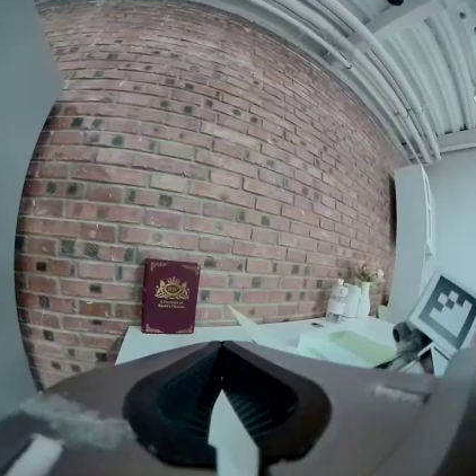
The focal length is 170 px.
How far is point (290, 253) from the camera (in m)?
0.667
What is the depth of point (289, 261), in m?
0.668
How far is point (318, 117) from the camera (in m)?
0.696
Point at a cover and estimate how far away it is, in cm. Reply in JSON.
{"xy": [169, 281], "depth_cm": 46.6}
